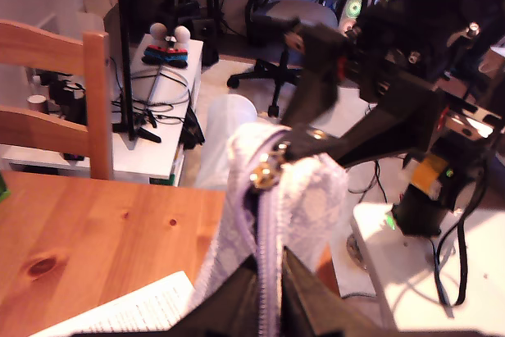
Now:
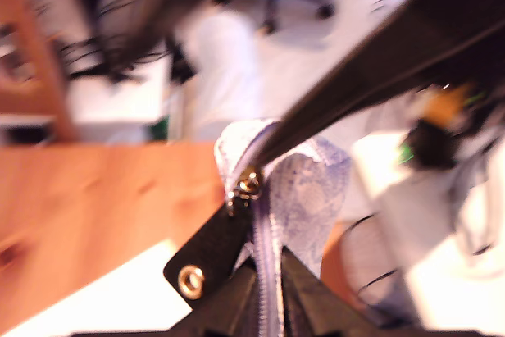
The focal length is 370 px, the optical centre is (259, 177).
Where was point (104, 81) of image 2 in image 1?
[125, 137]
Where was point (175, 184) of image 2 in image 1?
[195, 223]
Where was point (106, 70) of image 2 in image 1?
[128, 127]
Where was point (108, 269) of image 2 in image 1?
[132, 287]
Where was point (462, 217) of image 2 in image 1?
[441, 279]
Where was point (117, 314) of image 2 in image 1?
[137, 326]
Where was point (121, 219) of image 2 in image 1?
[147, 246]
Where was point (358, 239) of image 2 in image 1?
hidden
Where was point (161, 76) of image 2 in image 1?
[178, 138]
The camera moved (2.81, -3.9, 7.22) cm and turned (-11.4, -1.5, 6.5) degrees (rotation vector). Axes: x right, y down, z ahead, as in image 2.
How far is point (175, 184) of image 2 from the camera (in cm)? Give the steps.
Same point in image 1: (195, 223)
Lens distortion: small
With the camera's turn undone = (195, 223) rotated by (11.4, 1.5, -6.5) degrees = (207, 156)
Disparity in x = 207 - 175 = 32 px
Pixels from centre = 207 - 259 = -52 px
Depth = (focal length · move right - pixels from centre · move ahead) / disparity = (370 · 2.81 - (-52) · 7.22) / 32 = (1039.7 - (-375.44)) / 32 = 1415.14 / 32 = 44.2 cm
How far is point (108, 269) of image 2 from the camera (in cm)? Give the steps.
Same point in image 1: (132, 287)
Lens distortion: small
With the camera's turn undone = (132, 287) rotated by (11.4, 1.5, -6.5) degrees = (156, 222)
Disparity in x = 156 - 108 = 48 px
Pixels from centre = 156 - 259 = -103 px
Depth = (focal length · move right - pixels from centre · move ahead) / disparity = (370 · 2.81 - (-103) · 7.22) / 48 = (1039.7 - (-743.66)) / 48 = 1783.36 / 48 = 37.2 cm
